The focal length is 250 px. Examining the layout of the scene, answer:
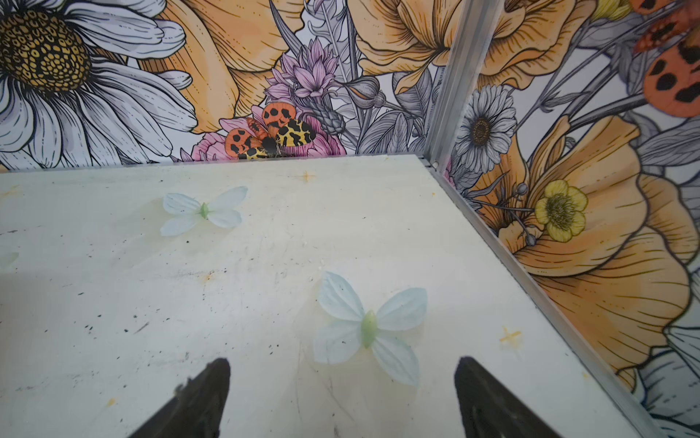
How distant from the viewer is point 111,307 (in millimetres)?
212

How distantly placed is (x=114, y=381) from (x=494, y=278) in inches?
13.07

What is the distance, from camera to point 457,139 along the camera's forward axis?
17.41 inches

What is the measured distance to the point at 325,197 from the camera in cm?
33.1

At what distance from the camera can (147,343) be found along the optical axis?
7.55 inches

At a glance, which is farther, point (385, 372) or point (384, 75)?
point (384, 75)

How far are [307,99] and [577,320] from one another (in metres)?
0.451

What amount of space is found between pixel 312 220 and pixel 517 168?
0.934 ft

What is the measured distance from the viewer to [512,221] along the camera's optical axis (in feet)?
1.144

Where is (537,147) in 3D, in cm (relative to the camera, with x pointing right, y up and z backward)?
(24.0, 9.4, -30.4)

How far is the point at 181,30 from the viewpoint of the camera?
315 millimetres

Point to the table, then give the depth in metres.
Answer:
[265,265], 0.249 metres

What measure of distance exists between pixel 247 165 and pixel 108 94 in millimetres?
206

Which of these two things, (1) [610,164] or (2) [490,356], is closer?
(2) [490,356]

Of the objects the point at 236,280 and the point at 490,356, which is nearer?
the point at 490,356

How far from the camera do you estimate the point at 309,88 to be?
38.9 cm

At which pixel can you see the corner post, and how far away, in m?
(454, 76), 0.404 m

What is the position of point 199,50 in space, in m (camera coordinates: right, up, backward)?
(-0.195, 0.225, -0.332)

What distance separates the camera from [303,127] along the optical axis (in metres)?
0.425
